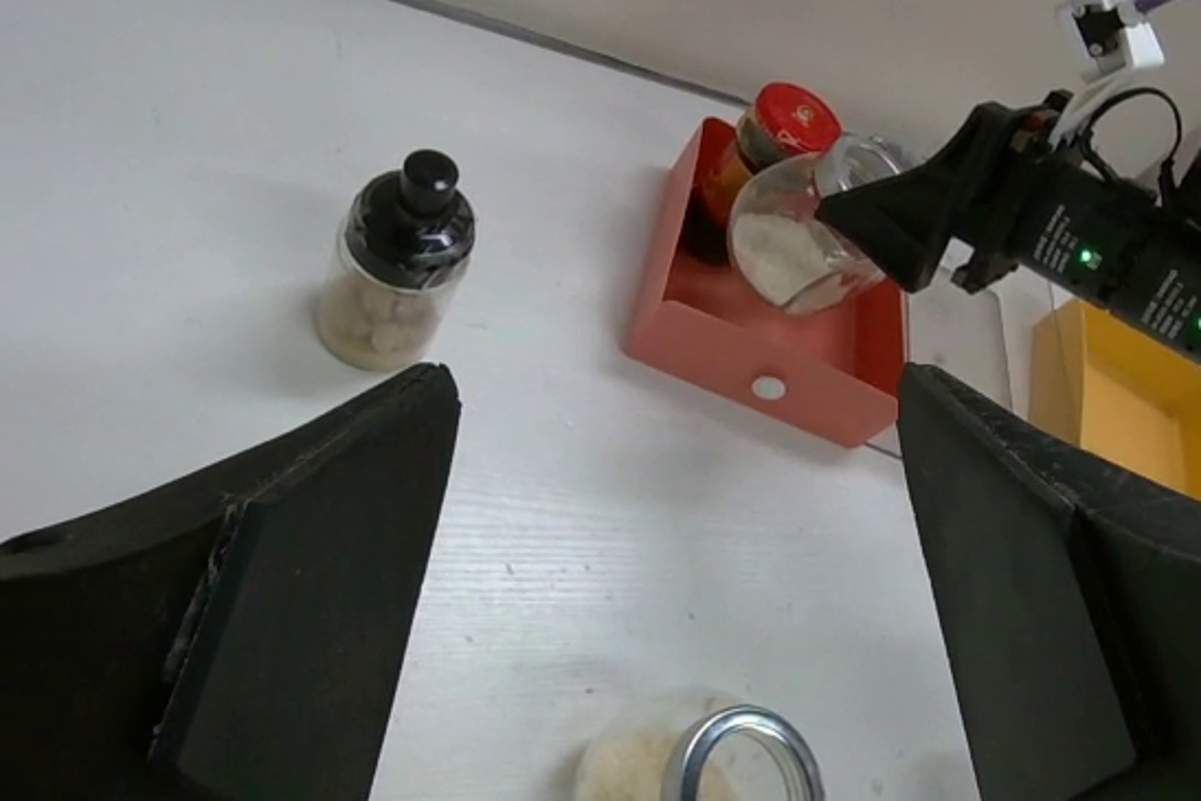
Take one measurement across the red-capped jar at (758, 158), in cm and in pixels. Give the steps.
Actual span ≈ 14.0 cm
Opposite edges: (684, 241), (815, 97)
Span in the image = √((815 − 684)² + (241 − 97)²) = 195 px
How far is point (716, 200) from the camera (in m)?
0.60
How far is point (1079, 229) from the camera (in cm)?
40.0
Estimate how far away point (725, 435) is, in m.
0.56
